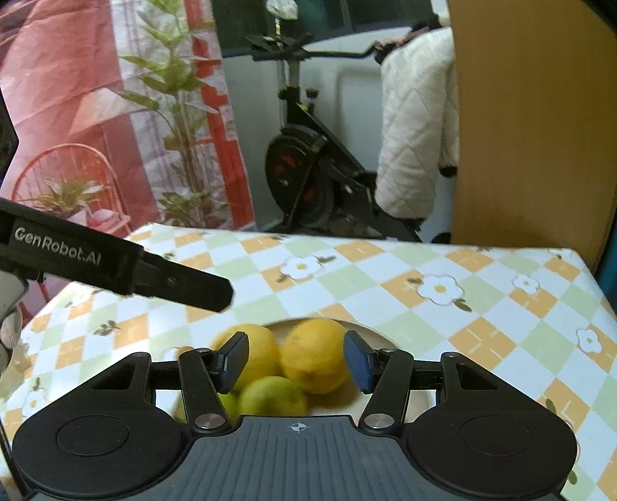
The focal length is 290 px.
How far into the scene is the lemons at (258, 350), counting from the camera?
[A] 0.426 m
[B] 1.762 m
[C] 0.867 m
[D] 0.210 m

D

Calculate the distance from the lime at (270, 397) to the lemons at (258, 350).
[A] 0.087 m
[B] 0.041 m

B

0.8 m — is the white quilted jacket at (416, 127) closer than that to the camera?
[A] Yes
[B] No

A

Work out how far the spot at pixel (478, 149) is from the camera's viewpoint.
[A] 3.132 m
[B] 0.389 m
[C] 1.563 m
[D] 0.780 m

B

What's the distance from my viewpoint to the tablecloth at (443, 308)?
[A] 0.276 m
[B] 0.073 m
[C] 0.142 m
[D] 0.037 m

A

